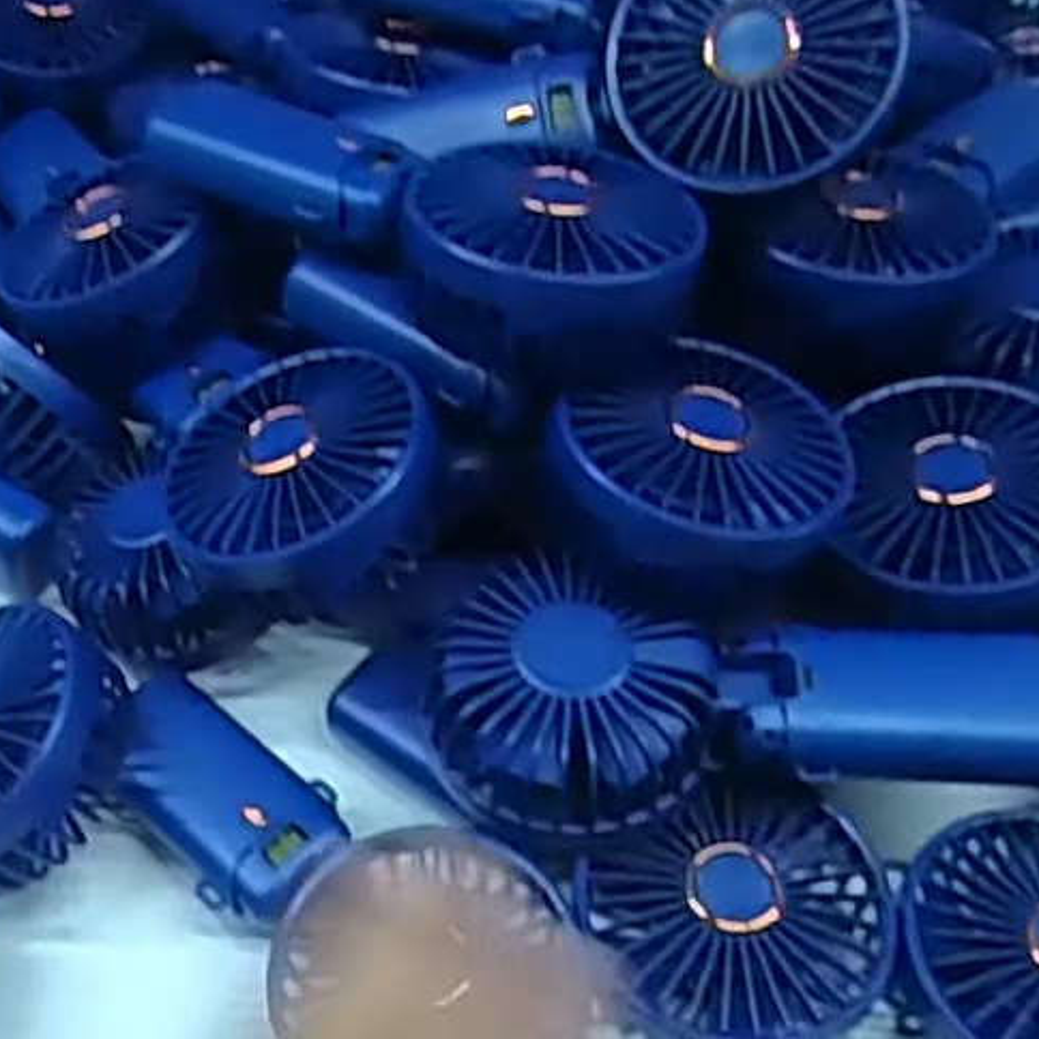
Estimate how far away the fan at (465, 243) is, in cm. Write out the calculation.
Endpoints: (140, 154), (704, 254)
True span ≈ 17.4 cm
Apparent span = sqrt((704 - 140)^2 + (254 - 154)^2) = 573 px
Focal length ≈ 1370 px
Distance from the camera = focal length * true span / apparent span = 1370 * 17.4 / 573 = 41.6 cm
